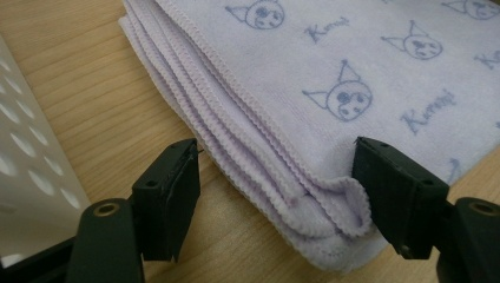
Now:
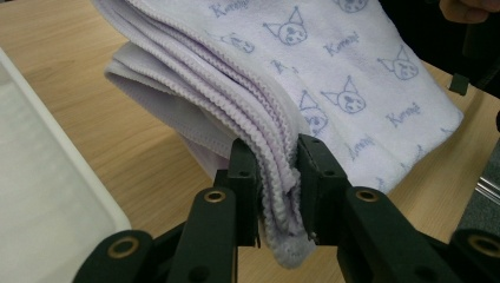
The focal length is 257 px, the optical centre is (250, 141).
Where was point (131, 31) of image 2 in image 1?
moved
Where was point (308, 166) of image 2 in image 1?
on the gripper
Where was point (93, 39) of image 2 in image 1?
out of view
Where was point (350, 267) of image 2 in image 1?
on the gripper
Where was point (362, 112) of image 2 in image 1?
moved
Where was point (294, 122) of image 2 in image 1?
moved
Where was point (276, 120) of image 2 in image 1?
moved
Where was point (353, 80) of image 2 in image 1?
moved
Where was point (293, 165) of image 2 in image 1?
moved
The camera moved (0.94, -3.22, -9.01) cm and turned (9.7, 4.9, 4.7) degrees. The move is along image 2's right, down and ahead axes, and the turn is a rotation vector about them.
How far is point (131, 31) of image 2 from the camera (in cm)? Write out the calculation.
In image 1: it moved, so can't triangulate
Depth ≈ 10.3 cm
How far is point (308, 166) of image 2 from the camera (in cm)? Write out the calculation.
In image 1: it moves with the camera, so can't triangulate
Depth ≈ 8.7 cm
